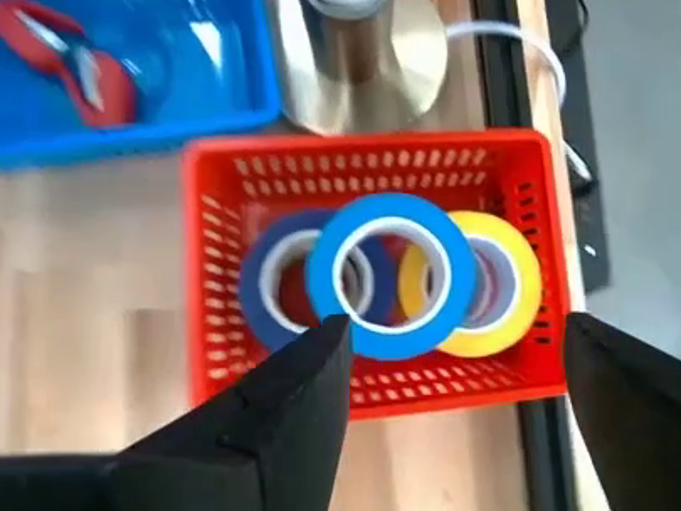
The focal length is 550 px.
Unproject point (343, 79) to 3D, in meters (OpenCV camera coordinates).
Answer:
(0.002, -0.085, 0.264)

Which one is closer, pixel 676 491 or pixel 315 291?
pixel 676 491

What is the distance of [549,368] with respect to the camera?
0.729 feet

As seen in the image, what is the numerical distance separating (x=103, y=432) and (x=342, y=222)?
0.155 m

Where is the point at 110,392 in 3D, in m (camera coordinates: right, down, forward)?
(-0.104, 0.062, 0.266)

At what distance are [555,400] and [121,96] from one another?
0.249 metres

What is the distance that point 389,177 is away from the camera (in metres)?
0.260

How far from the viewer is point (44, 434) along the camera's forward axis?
10.36 inches

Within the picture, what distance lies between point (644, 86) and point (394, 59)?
1197mm

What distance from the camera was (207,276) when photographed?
0.228m

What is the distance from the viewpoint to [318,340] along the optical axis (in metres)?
0.093

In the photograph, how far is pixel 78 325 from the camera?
0.885 feet

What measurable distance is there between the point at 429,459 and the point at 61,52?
0.261 metres

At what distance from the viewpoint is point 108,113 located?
10.42 inches

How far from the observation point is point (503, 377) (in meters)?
0.225

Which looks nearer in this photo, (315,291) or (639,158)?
(315,291)

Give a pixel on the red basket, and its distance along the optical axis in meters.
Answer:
(377, 384), 0.228 meters

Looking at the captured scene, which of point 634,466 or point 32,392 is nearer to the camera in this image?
point 634,466
